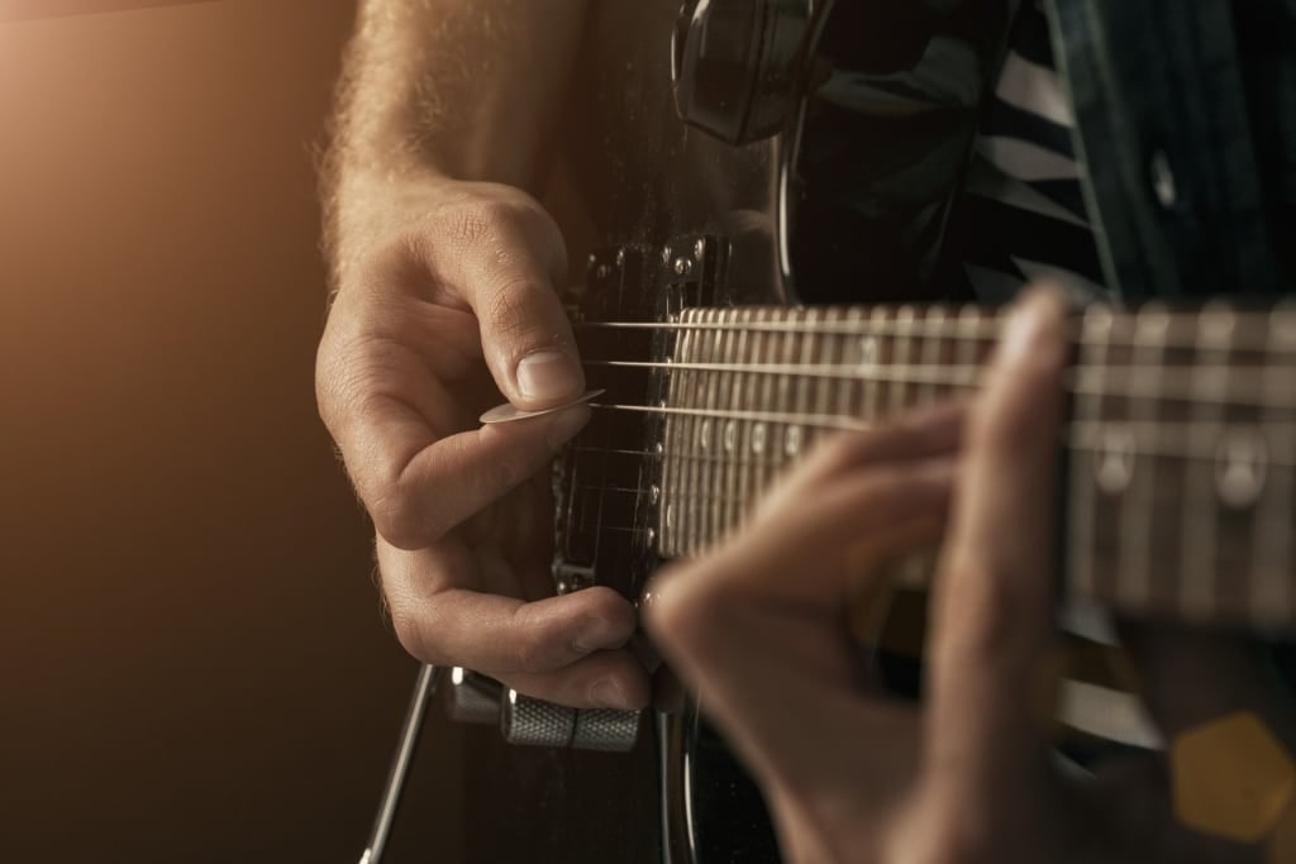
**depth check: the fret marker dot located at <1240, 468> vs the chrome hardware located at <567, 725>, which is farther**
chrome hardware

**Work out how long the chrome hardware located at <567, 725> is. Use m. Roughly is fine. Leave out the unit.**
0.03

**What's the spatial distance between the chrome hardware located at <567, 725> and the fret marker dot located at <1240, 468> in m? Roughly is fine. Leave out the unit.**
0.22

